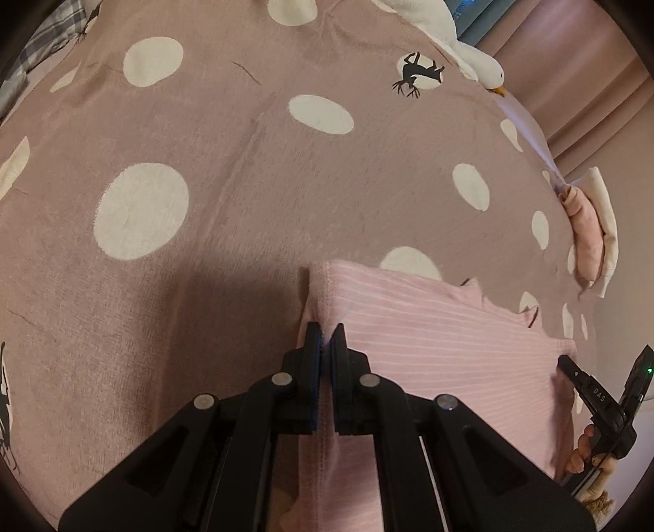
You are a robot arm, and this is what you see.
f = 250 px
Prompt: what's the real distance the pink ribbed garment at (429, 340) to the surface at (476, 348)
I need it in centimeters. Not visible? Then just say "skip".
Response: ~5.7 centimeters.

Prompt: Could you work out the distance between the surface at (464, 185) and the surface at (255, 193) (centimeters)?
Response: ~24.5 centimeters.

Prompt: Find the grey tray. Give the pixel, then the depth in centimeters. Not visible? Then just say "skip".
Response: skip

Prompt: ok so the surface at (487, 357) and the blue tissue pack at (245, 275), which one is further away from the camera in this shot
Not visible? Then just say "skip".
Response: skip

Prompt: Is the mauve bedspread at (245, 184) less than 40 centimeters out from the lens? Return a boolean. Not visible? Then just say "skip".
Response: True.

